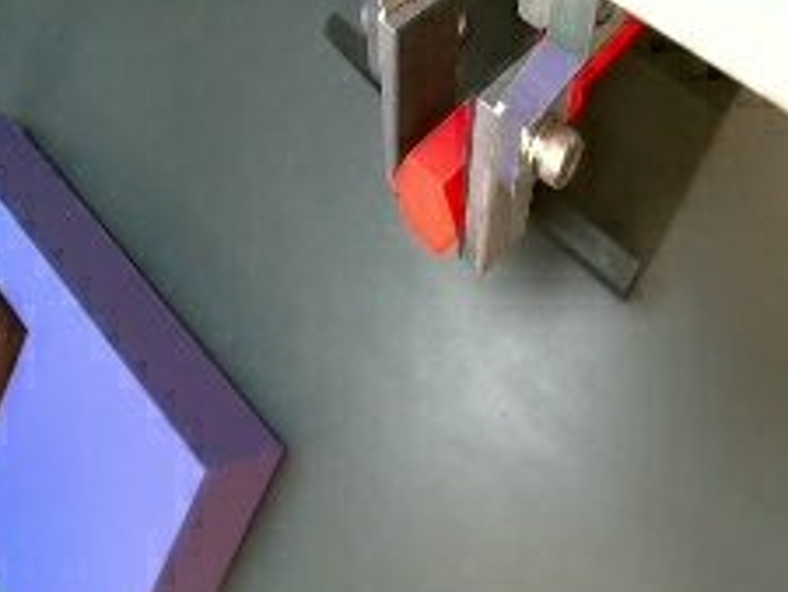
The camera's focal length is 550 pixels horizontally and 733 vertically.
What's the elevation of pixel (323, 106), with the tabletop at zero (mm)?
roughly 0mm

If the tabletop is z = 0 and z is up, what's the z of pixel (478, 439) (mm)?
roughly 0mm

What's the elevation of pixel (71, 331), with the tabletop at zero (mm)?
roughly 53mm

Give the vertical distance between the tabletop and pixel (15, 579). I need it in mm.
roughly 53mm

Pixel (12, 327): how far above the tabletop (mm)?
roughly 57mm

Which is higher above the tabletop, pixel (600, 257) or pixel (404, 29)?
pixel (404, 29)

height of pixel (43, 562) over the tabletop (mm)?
roughly 53mm

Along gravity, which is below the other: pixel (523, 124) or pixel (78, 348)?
pixel (78, 348)

